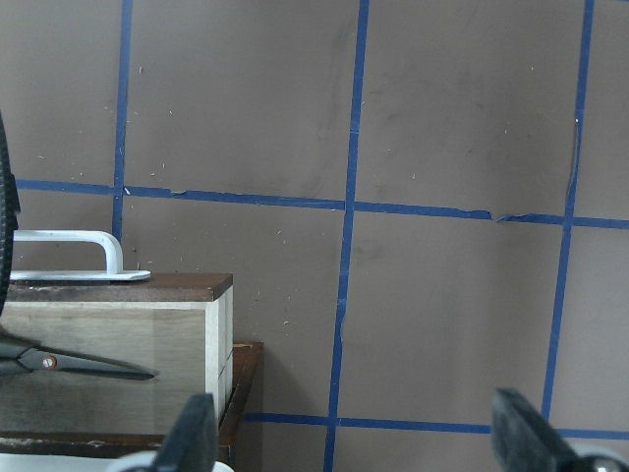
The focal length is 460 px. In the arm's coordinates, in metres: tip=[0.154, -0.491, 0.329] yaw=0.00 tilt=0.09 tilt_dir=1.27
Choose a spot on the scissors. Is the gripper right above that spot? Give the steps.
Scissors: at (21, 356)
Where the gripper would land: (322, 286)
Gap right in the image: about -0.219 m
Gap up in the image: about -0.023 m
Image right, in the arm's axes = (cos(yaw), sin(yaw)) = (cos(0.00), sin(0.00)) = (1.000, 0.000)
Image up, in the arm's axes = (-sin(yaw), cos(yaw)) = (0.000, 1.000)
Move = gap right * image right + gap up * image up = -0.219 * (1.000, 0.000) + (-0.023) * (0.000, 1.000) = (-0.219, -0.023) m
Target = tip + move = (0.154, -0.491) + (-0.219, -0.023) = (-0.065, -0.514) m
Length of the move = sqrt((-0.219)^2 + (-0.023)^2) = 0.220 m
Lined up (within 0.02 m)? 0.220 >= 0.02, so no
